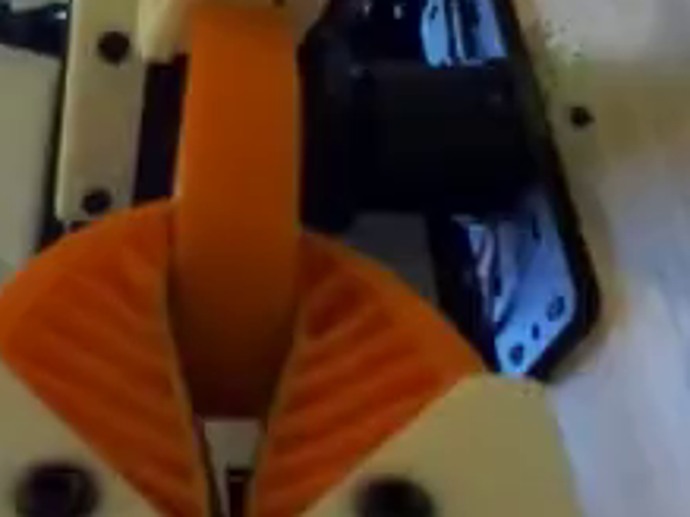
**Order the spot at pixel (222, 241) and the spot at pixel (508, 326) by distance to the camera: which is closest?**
spot at pixel (222, 241)

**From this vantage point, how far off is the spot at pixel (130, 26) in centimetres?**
26.5

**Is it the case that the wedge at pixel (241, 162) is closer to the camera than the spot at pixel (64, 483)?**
no

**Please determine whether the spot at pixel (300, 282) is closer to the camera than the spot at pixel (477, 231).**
yes

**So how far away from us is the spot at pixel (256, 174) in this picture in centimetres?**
18.1

